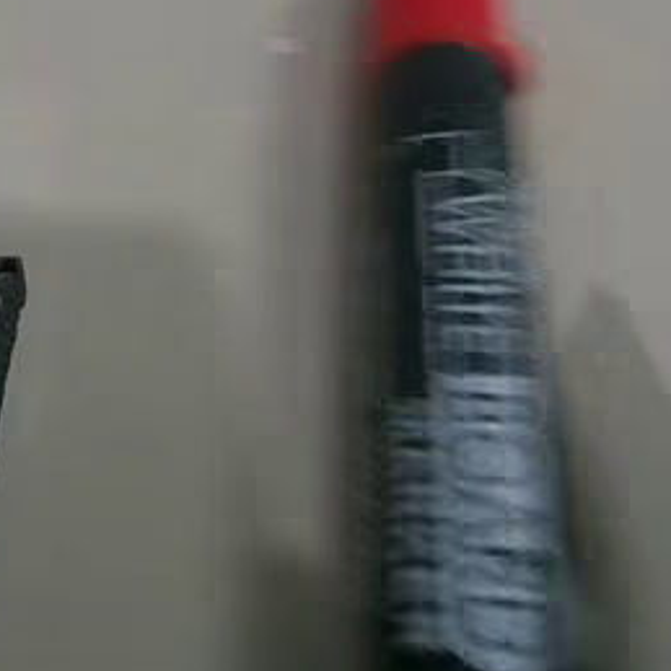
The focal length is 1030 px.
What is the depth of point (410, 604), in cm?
8.7
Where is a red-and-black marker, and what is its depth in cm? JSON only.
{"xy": [467, 584], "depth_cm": 8.7}
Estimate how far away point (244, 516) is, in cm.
10.6
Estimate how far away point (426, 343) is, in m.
0.10
